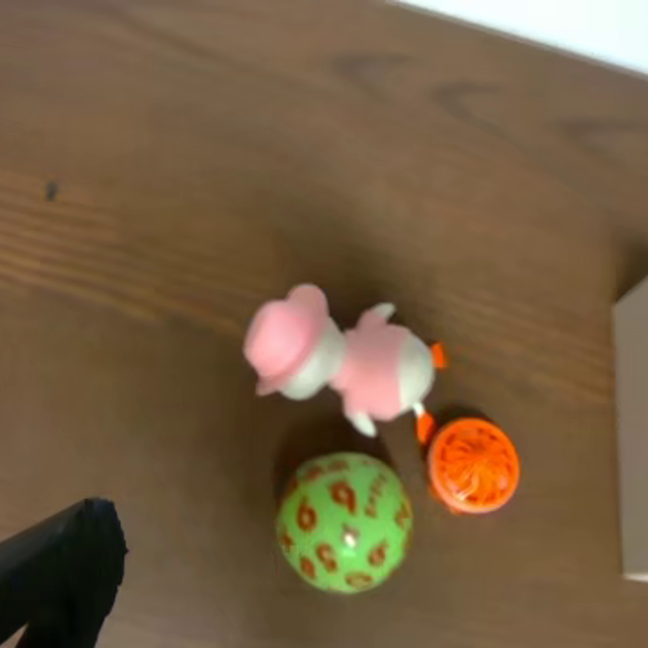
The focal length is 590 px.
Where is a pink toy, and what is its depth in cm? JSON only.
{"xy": [375, 362], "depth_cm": 32.4}
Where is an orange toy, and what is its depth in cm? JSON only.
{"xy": [476, 465], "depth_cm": 32.8}
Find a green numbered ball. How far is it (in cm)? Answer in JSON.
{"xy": [346, 512], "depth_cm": 26.3}
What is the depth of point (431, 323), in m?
0.388
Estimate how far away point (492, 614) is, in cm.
32.0
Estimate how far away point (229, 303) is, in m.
0.363
